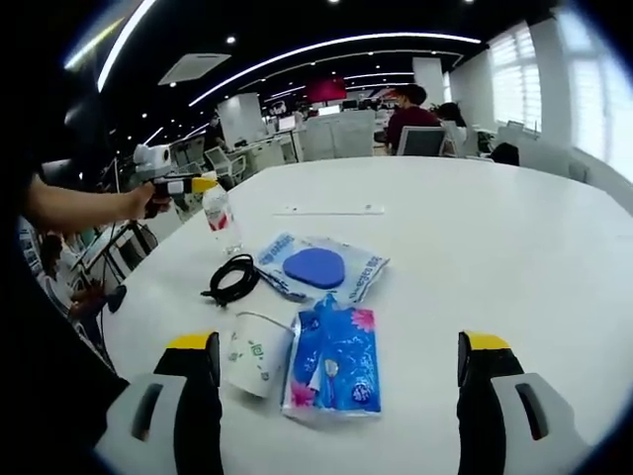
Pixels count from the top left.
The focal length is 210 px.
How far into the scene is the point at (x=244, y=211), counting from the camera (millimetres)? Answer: 644 mm.
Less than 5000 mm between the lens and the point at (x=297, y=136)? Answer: Yes.
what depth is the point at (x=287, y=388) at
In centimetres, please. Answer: 18.0 cm.
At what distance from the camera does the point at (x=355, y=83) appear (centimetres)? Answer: 466.3 cm.
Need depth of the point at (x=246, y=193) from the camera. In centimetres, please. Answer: 81.8 cm.
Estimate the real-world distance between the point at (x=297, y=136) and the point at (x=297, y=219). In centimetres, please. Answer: 349.8 cm.
